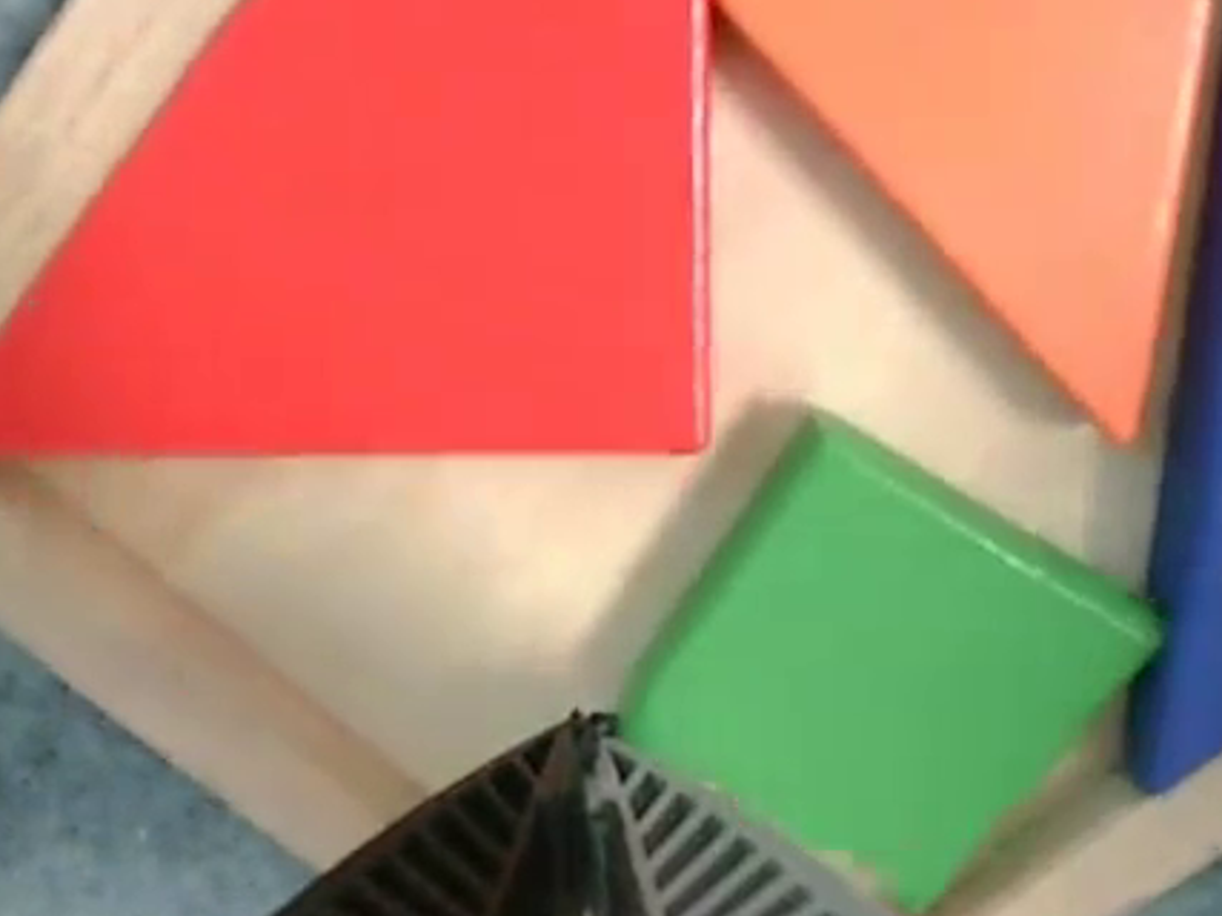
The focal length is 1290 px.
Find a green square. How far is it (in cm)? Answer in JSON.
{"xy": [888, 659], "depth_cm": 11.6}
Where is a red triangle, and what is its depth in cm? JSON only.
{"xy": [399, 224], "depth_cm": 10.5}
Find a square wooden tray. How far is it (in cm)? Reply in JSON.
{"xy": [327, 634], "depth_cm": 12.7}
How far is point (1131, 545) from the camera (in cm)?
11.8
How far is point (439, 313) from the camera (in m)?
0.11
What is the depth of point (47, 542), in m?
0.12
